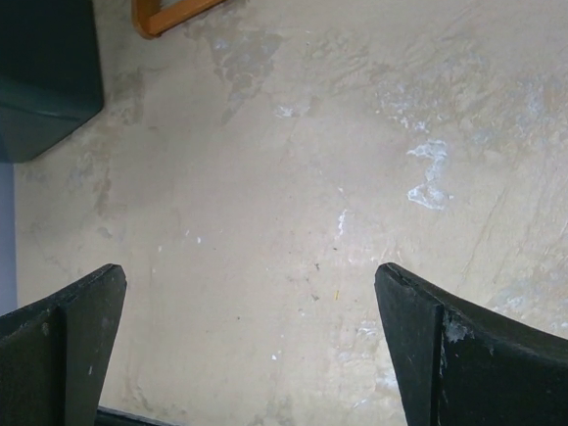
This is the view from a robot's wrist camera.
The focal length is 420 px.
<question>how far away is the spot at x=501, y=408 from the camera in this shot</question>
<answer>I'd estimate 7.6 cm.</answer>
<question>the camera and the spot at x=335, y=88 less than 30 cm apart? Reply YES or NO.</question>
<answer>NO</answer>
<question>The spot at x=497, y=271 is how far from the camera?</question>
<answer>Roughly 33.9 cm.</answer>
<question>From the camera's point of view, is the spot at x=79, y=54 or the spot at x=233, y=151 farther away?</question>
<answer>I'd go with the spot at x=79, y=54.</answer>
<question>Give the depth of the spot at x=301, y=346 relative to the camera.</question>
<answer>42.7 cm or so.</answer>
